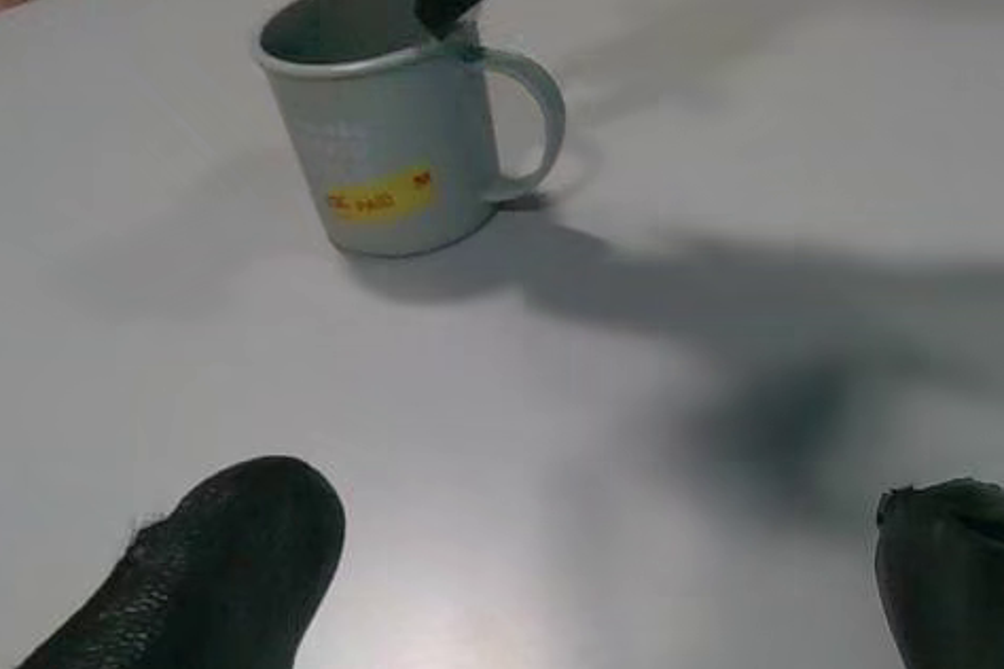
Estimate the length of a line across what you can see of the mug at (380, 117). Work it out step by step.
Real span ≈ 8.8 cm
Edges: (297, 152), (527, 58)
Apparent span = √((527 - 297)² + (152 - 58)²) = 248 px
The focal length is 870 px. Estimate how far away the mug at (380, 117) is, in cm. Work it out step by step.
Depth = focal length × real span / apparent span = 870 × 8.8 / 248 = 30.9 cm
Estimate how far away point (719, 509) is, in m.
0.240
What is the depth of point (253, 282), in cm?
32.1
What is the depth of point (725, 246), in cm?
30.8
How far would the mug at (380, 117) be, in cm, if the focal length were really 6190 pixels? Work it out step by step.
Depth = focal length × real span / apparent span = 6190 × 8.8 / 248 = 219.6 cm
